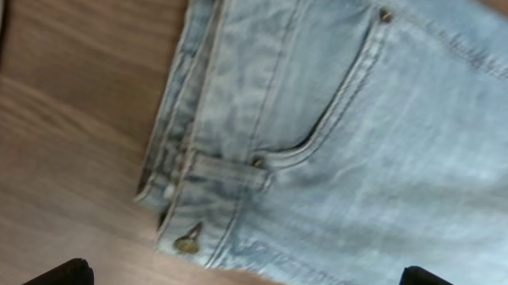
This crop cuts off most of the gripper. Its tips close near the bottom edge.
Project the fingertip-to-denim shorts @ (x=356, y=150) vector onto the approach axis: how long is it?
0.152 meters
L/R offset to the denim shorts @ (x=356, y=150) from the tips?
Right by 0.082 meters
